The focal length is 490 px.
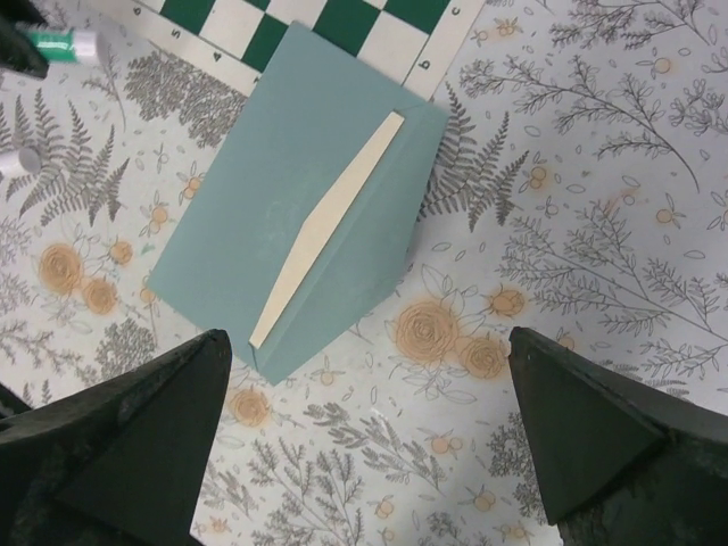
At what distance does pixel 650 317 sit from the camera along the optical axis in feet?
0.980

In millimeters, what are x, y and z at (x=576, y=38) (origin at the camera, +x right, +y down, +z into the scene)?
(131, -145, 300)

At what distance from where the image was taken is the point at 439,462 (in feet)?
1.087

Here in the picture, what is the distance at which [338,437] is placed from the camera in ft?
1.136

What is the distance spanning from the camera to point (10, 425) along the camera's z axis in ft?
0.259

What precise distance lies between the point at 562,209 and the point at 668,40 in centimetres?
11.6

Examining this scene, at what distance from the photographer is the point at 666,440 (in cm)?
7.0

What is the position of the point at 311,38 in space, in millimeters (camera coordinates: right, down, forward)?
(-36, -159, 333)

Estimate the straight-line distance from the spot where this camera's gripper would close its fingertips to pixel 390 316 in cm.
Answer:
18.6

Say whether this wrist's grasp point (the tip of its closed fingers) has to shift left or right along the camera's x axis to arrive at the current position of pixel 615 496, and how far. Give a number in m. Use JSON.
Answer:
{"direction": "right", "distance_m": 0.043}

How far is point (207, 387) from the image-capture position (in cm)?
13.0

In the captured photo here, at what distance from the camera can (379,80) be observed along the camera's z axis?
1.066 ft

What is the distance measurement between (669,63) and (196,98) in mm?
311

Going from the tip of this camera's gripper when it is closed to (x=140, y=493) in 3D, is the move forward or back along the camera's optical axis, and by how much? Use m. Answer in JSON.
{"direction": "back", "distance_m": 0.056}

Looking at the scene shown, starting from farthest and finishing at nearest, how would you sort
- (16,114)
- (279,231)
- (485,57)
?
(16,114) > (279,231) > (485,57)

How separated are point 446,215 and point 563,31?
13.3cm

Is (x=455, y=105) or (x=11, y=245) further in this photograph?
(x=11, y=245)

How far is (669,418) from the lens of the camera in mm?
78

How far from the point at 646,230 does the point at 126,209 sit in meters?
0.361

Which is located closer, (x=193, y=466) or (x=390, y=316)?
(x=193, y=466)

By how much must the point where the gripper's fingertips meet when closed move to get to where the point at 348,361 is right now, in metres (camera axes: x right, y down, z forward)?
(-0.012, 0.041, 0.192)

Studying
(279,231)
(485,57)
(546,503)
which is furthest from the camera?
(279,231)

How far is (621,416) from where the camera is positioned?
8.2 centimetres

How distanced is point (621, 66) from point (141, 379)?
1.038ft

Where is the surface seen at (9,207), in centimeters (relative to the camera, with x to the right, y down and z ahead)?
(-28.5, -5.3, 39.7)

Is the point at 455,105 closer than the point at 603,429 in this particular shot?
No

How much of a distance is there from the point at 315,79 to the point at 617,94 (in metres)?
0.192
